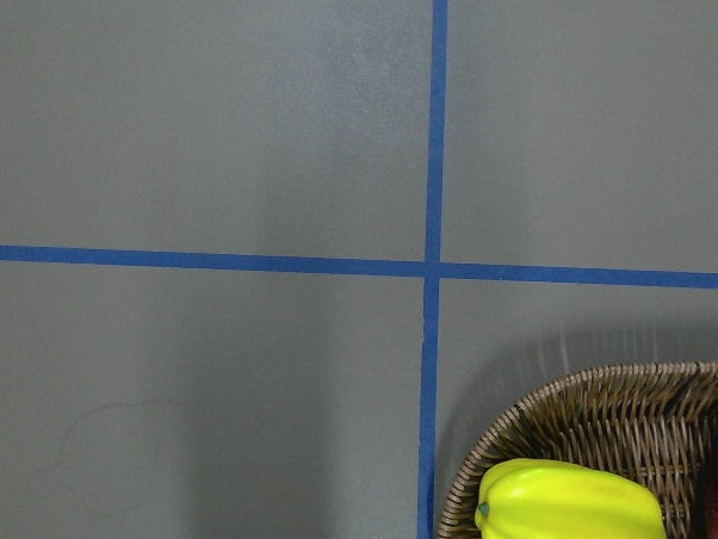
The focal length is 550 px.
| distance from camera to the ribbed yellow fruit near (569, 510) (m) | 0.290 |
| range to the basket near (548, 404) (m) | 0.318 |
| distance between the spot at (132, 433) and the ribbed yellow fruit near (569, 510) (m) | 0.263 |
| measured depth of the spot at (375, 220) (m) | 0.360 |
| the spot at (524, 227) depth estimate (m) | 0.358 |
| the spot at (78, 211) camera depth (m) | 0.364 |
